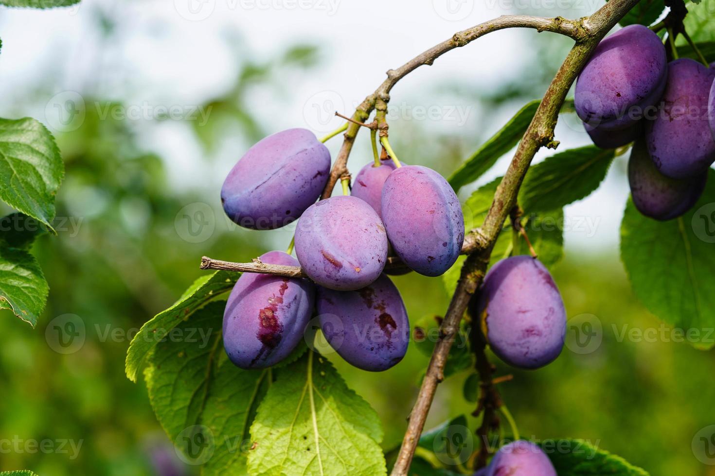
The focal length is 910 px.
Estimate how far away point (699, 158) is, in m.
0.37
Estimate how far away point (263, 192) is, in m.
0.37
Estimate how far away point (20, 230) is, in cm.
36.6
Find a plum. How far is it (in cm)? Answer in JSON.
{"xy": [266, 315], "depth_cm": 34.7}
